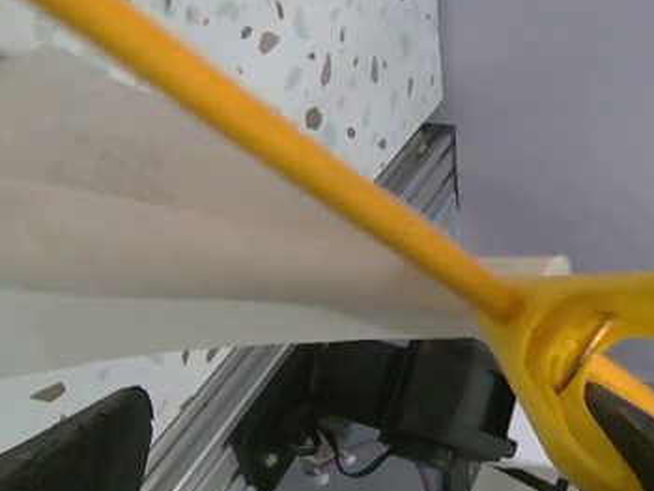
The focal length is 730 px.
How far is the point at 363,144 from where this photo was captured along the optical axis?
57.3 centimetres

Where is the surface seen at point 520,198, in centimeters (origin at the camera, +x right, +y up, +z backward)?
(20.1, 4.9, -74.2)

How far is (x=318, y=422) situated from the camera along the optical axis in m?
0.530

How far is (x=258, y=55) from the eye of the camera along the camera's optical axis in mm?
433

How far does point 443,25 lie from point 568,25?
0.116 meters

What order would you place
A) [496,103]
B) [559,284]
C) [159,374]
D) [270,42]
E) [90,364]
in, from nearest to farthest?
[559,284] < [90,364] < [159,374] < [270,42] < [496,103]

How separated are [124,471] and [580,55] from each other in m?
0.594

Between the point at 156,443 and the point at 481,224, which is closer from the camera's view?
the point at 156,443

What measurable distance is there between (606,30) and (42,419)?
52.1cm

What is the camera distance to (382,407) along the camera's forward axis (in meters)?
0.497

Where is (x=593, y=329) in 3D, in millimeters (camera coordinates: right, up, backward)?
(44, -14, -116)

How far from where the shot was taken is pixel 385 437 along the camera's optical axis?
48.4 cm

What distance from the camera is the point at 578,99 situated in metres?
0.651

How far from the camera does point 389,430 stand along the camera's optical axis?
0.481 metres

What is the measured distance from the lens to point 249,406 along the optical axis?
48.6 cm

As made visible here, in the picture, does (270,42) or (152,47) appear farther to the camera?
(270,42)

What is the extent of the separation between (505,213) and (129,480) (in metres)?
0.670

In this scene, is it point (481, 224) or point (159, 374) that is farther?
point (481, 224)

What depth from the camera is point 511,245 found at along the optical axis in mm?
782

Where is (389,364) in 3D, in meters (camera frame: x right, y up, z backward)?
(0.044, -0.083, -0.503)

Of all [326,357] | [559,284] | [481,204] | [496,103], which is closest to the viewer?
[559,284]

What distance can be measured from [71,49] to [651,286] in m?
0.274

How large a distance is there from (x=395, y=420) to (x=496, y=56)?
0.364 meters
